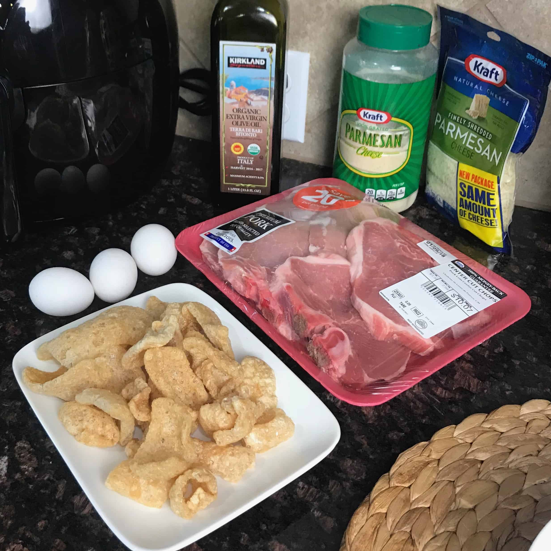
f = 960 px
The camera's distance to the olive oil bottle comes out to 91 centimetres.
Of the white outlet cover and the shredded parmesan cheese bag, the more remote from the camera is the white outlet cover.
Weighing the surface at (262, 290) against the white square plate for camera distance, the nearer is the white square plate.
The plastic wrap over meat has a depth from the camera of 85 centimetres.
